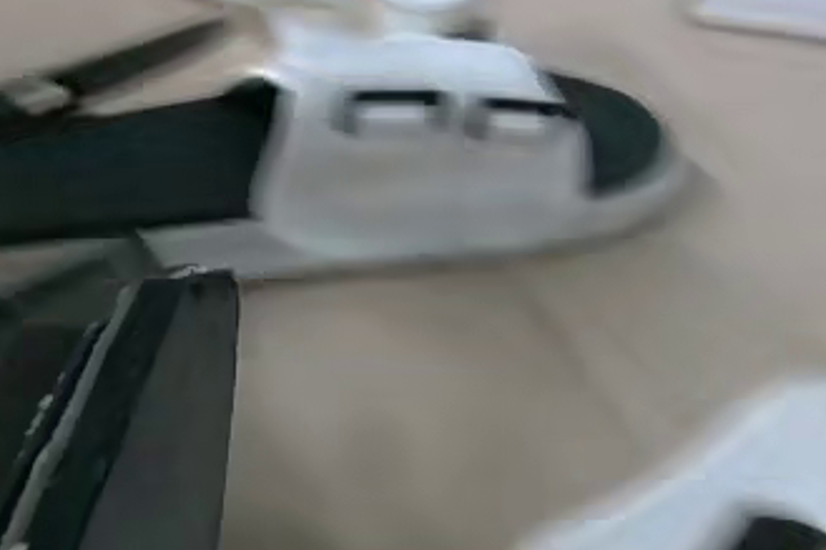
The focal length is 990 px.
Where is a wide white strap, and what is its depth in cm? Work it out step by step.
Position in the image: (423, 146)
Edges: (267, 148), (586, 148)
Size in pixels = 586 - 267 = 319 px
True size ~ 10.3 cm
Depth = focal length * true size / size in pixels = 990 * 10.3 / 319 = 32.0 cm
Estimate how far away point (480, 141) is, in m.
0.31
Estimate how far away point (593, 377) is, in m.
0.30
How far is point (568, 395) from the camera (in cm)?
29.6
